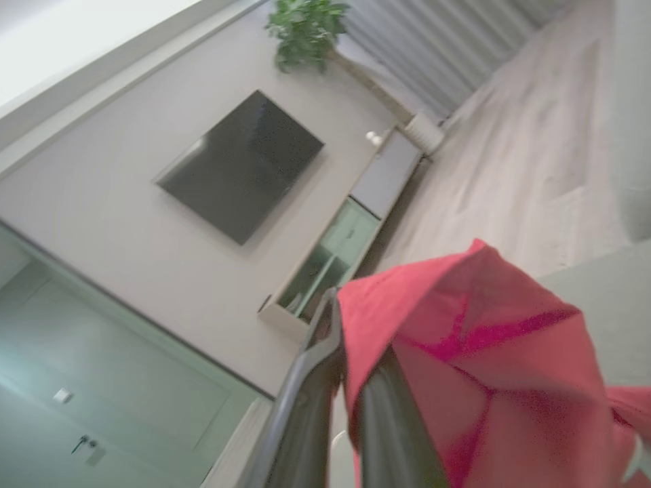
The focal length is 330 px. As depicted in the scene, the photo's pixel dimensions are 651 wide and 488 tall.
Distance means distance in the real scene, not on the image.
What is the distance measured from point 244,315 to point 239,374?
0.39 m

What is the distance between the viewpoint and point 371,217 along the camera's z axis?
252.3 cm

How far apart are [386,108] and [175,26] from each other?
77.01 inches

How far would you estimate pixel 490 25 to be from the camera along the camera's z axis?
296.6 centimetres

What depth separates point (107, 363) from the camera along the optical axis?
2668 mm

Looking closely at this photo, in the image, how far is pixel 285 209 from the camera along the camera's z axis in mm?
2700

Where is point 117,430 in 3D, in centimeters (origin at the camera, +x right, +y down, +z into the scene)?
(-162.6, 145.3, 253.8)

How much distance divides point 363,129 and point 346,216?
1219 millimetres

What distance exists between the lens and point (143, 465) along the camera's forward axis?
2.52m

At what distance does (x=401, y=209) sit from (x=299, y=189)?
2.949ft

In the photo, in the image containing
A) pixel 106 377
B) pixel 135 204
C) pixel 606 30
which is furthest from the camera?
pixel 106 377

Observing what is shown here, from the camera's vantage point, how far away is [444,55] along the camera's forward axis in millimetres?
3343

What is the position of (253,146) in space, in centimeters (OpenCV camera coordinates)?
(-56.4, -76.1, 273.1)

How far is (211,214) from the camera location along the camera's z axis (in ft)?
7.98

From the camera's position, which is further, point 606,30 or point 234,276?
point 234,276

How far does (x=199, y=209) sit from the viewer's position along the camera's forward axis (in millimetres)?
2419

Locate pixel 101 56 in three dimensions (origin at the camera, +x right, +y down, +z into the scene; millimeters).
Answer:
(-1537, -1286, 2418)

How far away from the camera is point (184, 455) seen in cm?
264.4

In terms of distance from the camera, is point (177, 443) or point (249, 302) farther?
point (177, 443)

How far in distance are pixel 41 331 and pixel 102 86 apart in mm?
1913

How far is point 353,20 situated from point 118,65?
7.377 ft

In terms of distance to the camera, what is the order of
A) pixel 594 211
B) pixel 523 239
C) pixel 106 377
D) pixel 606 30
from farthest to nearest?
pixel 106 377
pixel 606 30
pixel 523 239
pixel 594 211

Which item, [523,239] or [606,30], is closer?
[523,239]
